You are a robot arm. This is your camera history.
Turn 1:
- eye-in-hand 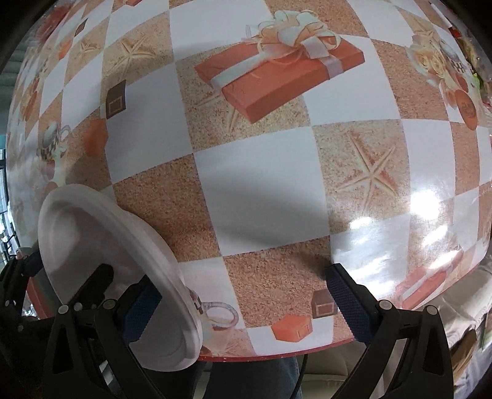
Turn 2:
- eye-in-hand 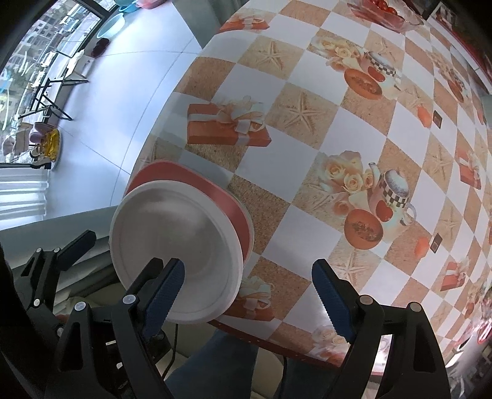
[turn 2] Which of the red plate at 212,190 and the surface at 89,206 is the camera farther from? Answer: the surface at 89,206
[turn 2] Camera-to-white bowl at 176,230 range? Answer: 7.3 inches
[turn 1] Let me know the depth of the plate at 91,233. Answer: 4.3 inches
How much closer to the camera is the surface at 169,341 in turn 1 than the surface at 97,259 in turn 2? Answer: 20.1 inches
